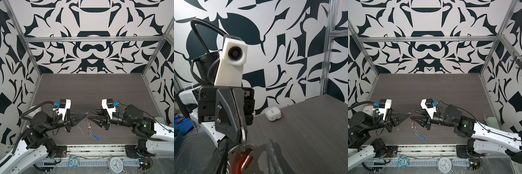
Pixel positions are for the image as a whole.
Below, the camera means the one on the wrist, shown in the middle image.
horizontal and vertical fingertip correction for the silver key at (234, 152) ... 1.3 centimeters to the left, 1.4 centimeters down
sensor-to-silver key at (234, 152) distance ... 10.2 centimeters
